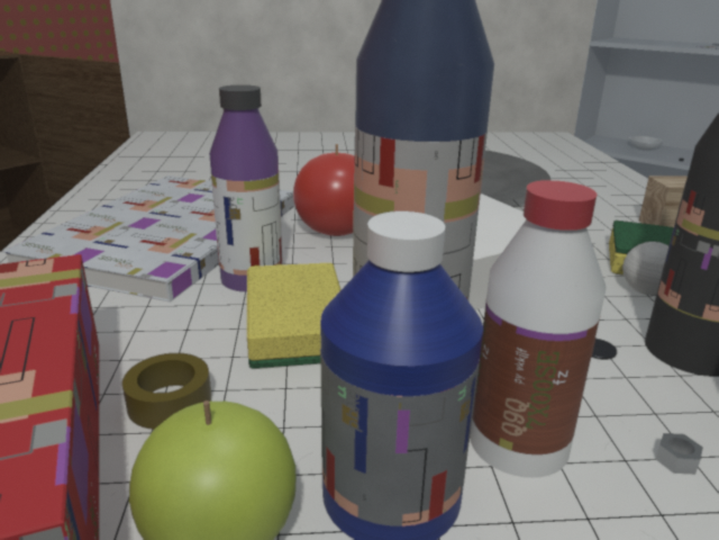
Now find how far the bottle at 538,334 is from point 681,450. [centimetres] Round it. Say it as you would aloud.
twelve centimetres
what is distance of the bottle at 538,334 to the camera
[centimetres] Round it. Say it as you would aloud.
twenty-seven centimetres
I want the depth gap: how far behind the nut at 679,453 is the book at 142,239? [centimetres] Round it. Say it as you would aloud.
twenty-two centimetres
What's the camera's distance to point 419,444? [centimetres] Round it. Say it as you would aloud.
twenty-four centimetres
